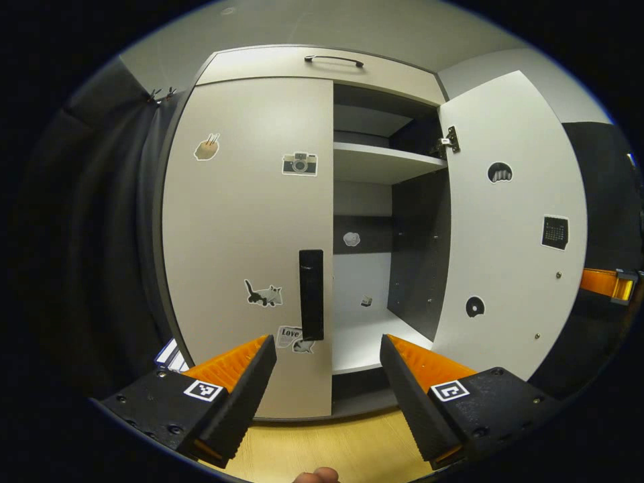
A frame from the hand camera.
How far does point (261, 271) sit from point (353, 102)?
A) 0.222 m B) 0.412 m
B)
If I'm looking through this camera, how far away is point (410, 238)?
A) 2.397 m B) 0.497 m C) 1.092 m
B)
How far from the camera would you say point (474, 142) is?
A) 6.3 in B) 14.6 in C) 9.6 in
C)
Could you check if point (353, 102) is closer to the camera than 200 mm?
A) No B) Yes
A)
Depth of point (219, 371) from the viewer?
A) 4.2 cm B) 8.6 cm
B)
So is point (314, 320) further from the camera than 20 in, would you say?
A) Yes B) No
B)
